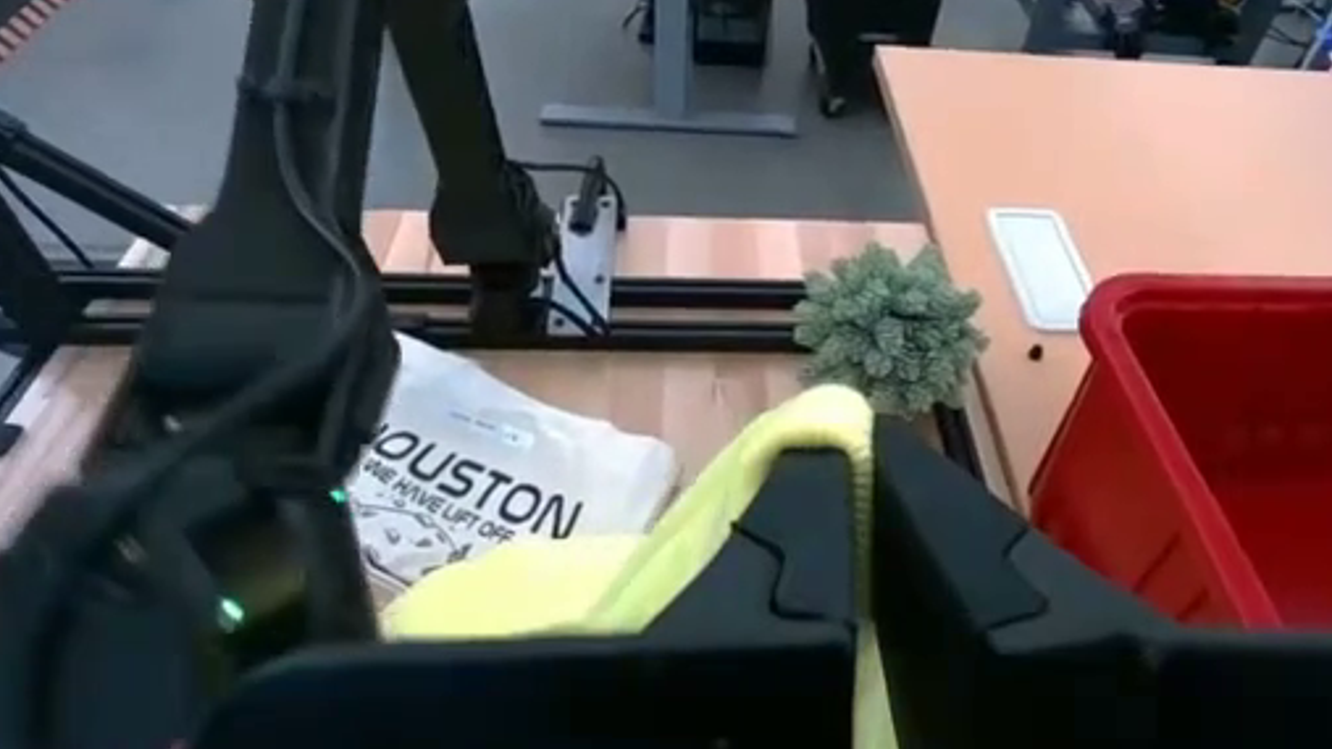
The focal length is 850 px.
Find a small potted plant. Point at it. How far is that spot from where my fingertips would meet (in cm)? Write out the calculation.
Where the fingertips would meet: at (859, 472), depth: about 10.9 cm
Small potted plant: at (889, 332), depth: about 61.2 cm
Forward = object depth - fingertip depth = 61.2 - 10.9 = 50.3 cm
Right of the fingertips: about 7.0 cm
Down from the fingertips: about -1.5 cm
Straight-line distance = sqrt(forward^2 + right^2 + down^2) = sqrt(50.3^2 + 7.0^2 + (-1.5)^2) = 50.8 cm
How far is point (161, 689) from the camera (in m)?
0.229
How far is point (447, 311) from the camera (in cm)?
74.3
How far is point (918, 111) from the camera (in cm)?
105.3
